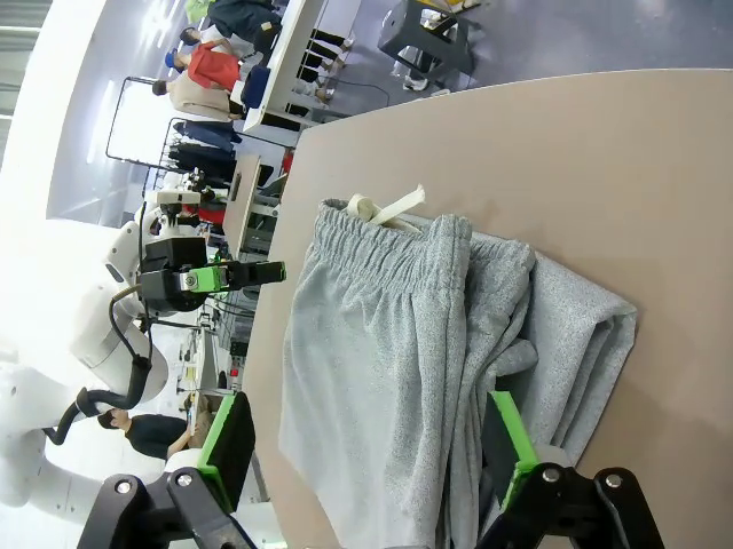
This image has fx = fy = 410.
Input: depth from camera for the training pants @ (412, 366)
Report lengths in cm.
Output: 20.0
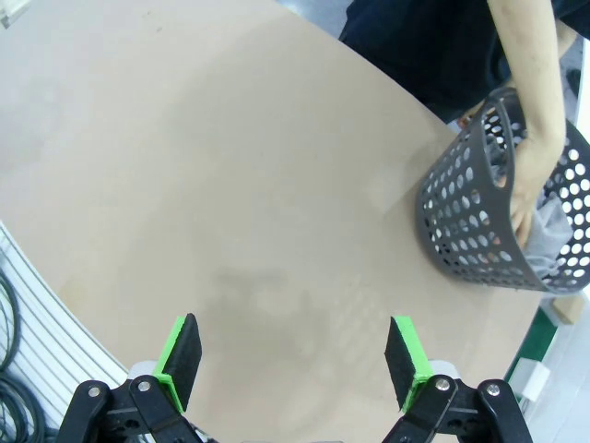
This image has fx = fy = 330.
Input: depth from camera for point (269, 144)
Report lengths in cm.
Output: 44.0
